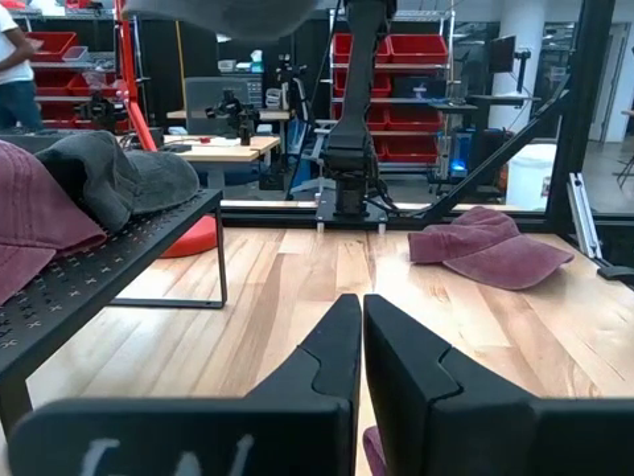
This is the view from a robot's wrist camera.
What's the distance from my viewpoint to the spot at pixel column 486, row 107?
A. 407.6 centimeters
B. 203.8 centimeters
C. 101.9 centimeters
A
What's the distance from my viewpoint to the spot at pixel column 357, row 294?
A. 255.2 centimeters
B. 90.0 centimeters
C. 53.4 centimeters
D. 151.5 centimeters
C
What's the distance from my viewpoint to the spot at pixel column 624, row 94?
A. 44.6 centimeters
B. 468.6 centimeters
C. 97.6 centimeters
D. 213.9 centimeters
B
What's the distance from my viewpoint to the spot at pixel column 266, row 89?
A. 260.9 centimeters
B. 456.7 centimeters
C. 799.4 centimeters
B
What's the distance from my viewpoint to the spot at pixel column 20, row 277?
A. 34.7 centimeters
B. 24.5 centimeters
B
What's the distance from my viewpoint to the spot at pixel column 515, row 243?
A. 98.2 centimeters
B. 56.7 centimeters
B
depth of the spot at pixel column 403, row 247
A. 68.7 centimeters
B. 512.1 centimeters
C. 134.2 centimeters
D. 262.1 centimeters
A
How far is the spot at pixel column 20, row 277 located from the spot at pixel column 624, row 94?
A. 594.6 centimeters
B. 2209.3 centimeters
C. 1146.1 centimeters
D. 308.4 centimeters
A
